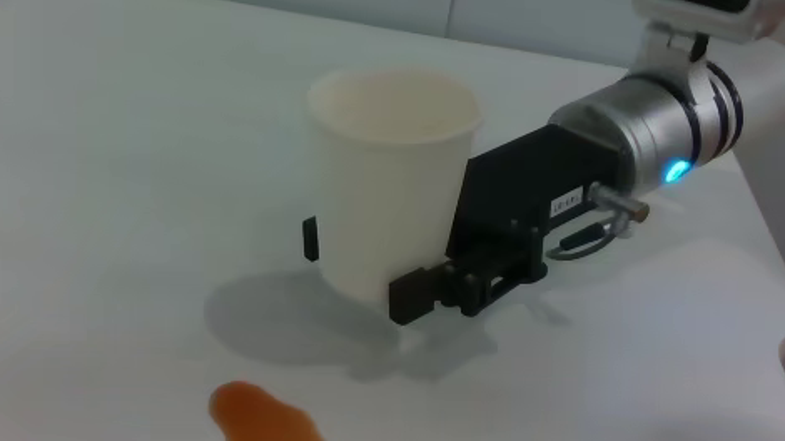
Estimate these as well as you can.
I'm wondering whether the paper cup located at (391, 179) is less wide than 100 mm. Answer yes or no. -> yes
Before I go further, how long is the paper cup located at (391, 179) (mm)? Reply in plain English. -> The real-world length of the paper cup located at (391, 179) comes to approximately 87 mm.
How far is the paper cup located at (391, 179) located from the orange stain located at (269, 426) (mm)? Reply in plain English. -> The Euclidean distance from the paper cup located at (391, 179) to the orange stain located at (269, 426) measures 108 mm.
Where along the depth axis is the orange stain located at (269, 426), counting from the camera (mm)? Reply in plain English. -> Looking through the camera, the orange stain located at (269, 426) is about 398 mm away.
